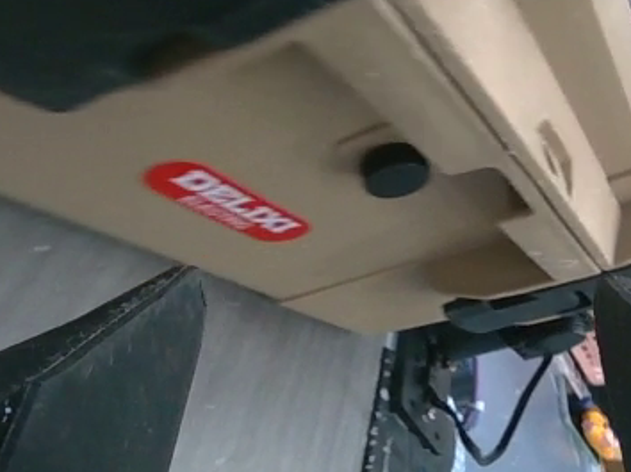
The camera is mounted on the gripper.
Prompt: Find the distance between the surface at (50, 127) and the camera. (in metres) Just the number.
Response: 0.208

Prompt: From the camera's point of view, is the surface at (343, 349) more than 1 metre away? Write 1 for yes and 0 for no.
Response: 0

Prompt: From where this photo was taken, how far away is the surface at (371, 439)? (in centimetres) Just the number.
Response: 43.3

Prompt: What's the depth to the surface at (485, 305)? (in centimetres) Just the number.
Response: 36.7

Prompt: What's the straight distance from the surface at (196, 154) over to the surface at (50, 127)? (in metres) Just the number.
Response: 0.042

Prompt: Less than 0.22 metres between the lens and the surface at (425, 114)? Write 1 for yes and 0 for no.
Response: 1

